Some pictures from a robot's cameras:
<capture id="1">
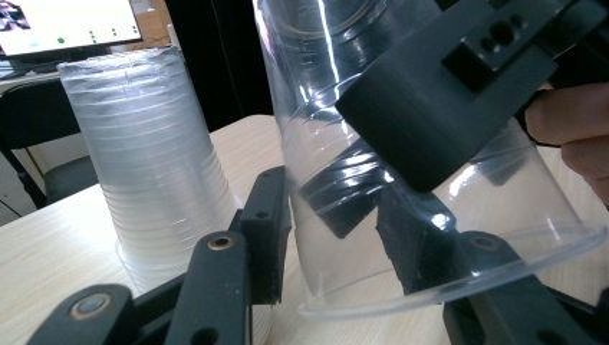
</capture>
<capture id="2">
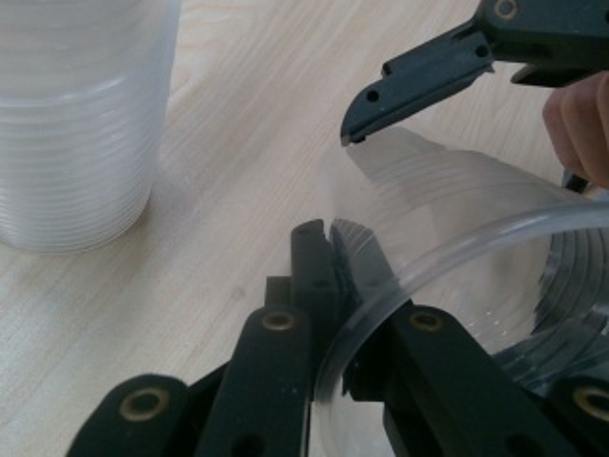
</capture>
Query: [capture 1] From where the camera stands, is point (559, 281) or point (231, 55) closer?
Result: point (559, 281)
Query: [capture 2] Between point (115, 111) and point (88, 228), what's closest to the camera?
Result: point (115, 111)
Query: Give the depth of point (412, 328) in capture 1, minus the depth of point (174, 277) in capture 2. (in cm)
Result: 3.7cm
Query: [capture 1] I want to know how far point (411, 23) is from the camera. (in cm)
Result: about 9.0cm
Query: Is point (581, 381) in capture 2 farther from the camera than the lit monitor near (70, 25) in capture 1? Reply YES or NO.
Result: NO
